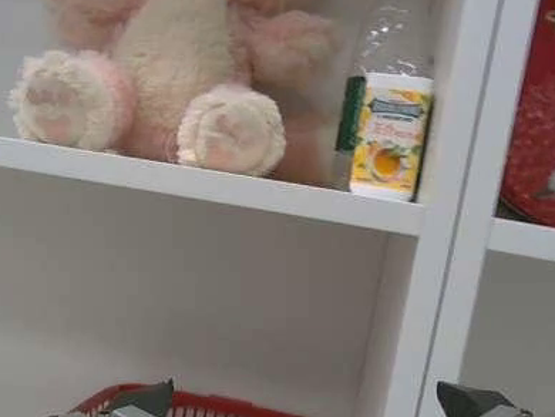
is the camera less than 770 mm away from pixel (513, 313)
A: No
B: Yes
B
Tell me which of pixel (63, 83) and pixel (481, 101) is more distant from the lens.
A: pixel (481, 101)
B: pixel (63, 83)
B
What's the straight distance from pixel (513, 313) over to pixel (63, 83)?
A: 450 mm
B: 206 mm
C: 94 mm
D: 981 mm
A
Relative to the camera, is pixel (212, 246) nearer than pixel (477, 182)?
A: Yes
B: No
B
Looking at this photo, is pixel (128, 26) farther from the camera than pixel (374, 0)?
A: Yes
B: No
B
